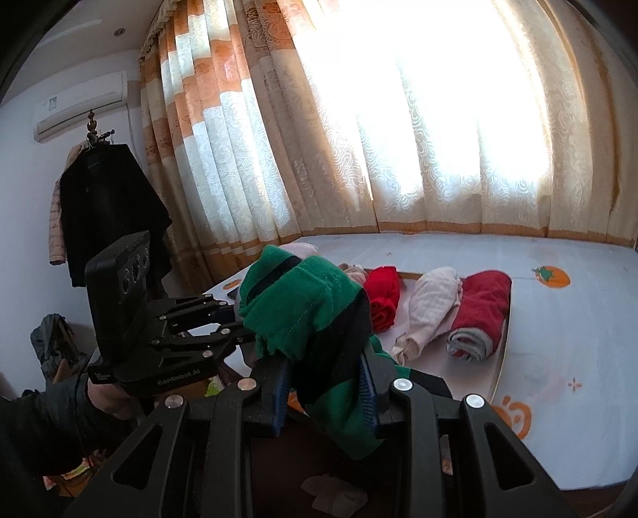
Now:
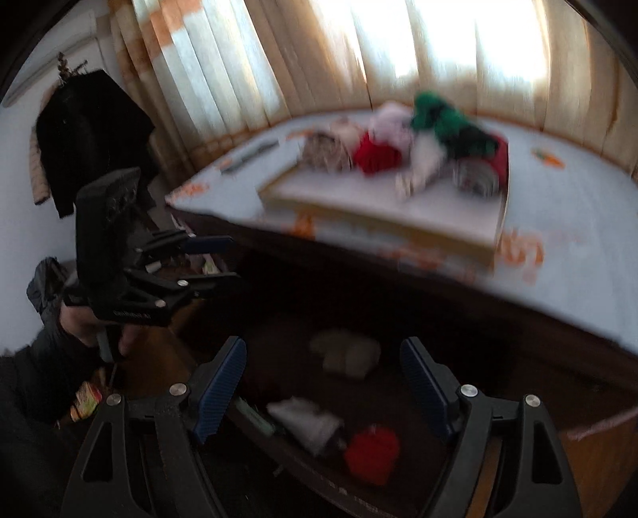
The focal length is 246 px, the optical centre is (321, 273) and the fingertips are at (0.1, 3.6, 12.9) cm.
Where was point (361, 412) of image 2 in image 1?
out of view
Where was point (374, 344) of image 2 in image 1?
[361, 494]
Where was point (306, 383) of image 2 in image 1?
[295, 512]
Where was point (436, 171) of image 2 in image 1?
[432, 335]
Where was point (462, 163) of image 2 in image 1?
[456, 334]
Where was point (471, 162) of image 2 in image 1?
[464, 333]
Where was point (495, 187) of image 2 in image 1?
[489, 351]
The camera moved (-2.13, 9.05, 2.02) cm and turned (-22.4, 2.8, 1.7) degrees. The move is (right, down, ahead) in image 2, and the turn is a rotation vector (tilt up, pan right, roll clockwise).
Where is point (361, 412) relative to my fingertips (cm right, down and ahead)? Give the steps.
Same point in image 1: out of view, so can't triangulate
Depth: about 26.2 cm
Right of the camera: about 4.9 cm
Down from the camera: about 16.9 cm
From the fingertips = (right, down, depth) - fingertips = (4.9, 16.9, 26.2) - (0.1, 3.6, 12.9) = (4.8, 13.3, 13.3) cm
If I closed now, would that point be between the fingertips? no
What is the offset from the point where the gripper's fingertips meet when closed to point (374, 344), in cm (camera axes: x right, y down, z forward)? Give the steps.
Same point in image 1: (361, 494)
Lens distortion: too large to triangulate
Depth: about 31.4 cm
Right of the camera: about 7.1 cm
Down from the camera: about 9.6 cm
From the fingertips = (right, down, depth) - fingertips = (7.1, 9.6, 31.4) - (0.1, 3.6, 12.9) = (7.0, 6.0, 18.5) cm
If I closed now, would that point be between the fingertips? no
